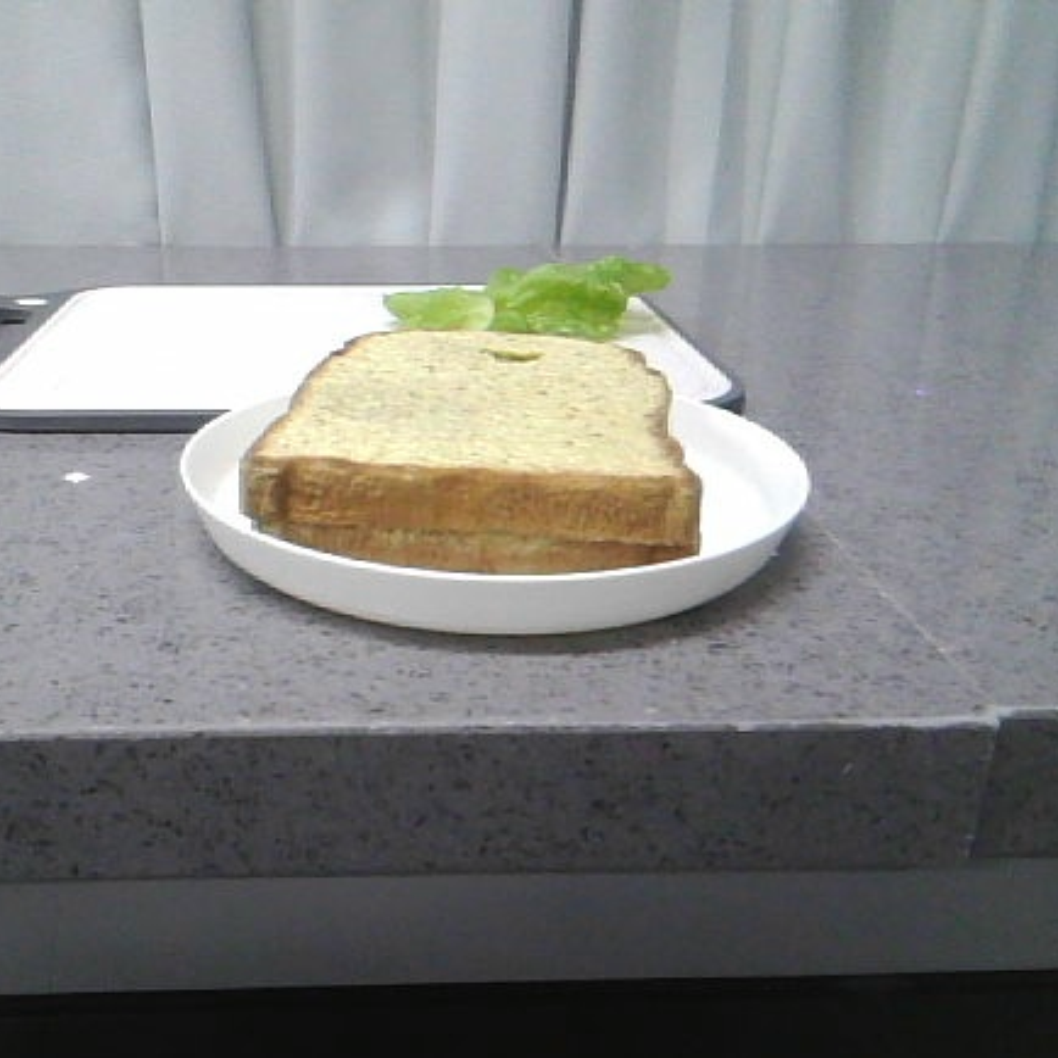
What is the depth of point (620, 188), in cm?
83.6
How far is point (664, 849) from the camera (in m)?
0.276
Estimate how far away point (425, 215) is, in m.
0.852
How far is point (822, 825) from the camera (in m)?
0.274
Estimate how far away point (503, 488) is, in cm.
29.6
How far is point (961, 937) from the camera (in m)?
0.315
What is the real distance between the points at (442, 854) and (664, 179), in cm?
69.7
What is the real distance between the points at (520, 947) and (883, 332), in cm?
74.8
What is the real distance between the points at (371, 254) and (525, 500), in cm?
60.1
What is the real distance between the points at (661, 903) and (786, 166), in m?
0.676
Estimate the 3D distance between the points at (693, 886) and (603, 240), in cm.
63.5
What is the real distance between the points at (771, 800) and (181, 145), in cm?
67.5
